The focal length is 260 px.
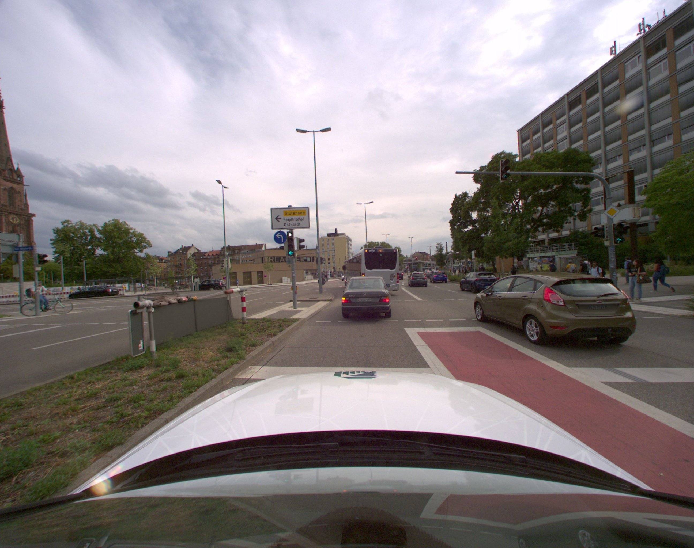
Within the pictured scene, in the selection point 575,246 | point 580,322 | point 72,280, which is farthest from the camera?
point 72,280

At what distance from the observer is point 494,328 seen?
676 centimetres

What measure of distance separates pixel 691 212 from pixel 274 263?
5736 cm

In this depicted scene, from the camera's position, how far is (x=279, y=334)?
6310mm

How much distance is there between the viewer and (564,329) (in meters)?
4.67

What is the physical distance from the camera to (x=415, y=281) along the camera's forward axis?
2534 centimetres

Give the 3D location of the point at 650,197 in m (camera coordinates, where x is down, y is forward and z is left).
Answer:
(-3.42, 12.08, -13.88)

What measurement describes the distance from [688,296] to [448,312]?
6.62m

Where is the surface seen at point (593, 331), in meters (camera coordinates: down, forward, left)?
(0.98, 4.41, -4.10)

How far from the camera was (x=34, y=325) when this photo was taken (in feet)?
31.8

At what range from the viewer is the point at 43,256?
13064 mm

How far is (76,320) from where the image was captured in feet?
34.7

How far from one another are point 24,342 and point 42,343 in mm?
639

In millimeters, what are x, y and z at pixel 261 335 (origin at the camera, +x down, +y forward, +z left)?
(1524, 6340, 2199)

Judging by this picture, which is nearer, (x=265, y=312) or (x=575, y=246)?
(x=265, y=312)

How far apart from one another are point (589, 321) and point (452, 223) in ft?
164

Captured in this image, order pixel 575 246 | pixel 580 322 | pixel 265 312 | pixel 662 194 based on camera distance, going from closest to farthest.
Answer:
pixel 580 322, pixel 265 312, pixel 662 194, pixel 575 246

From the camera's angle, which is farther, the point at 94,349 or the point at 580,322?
the point at 94,349

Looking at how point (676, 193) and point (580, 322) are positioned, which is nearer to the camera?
point (580, 322)

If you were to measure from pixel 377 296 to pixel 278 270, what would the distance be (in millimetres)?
53970

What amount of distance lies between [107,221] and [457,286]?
95.9 metres

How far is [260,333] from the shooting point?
6.53 meters

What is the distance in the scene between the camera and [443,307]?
1090cm
